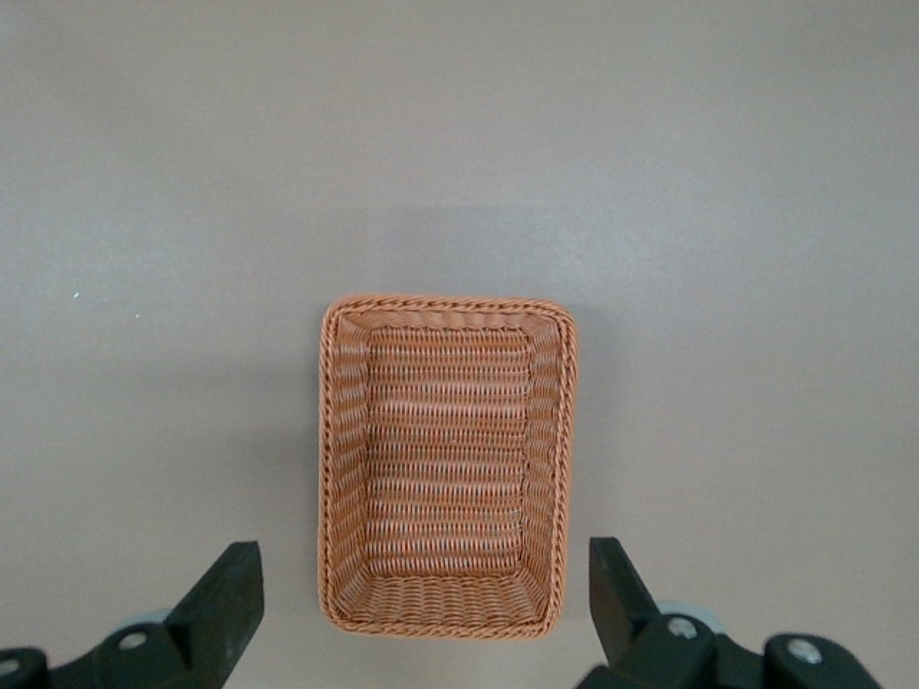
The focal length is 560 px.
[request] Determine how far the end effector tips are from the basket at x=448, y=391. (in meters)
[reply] 0.42
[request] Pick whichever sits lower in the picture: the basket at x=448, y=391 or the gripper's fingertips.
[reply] the gripper's fingertips
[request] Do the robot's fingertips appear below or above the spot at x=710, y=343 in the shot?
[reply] below
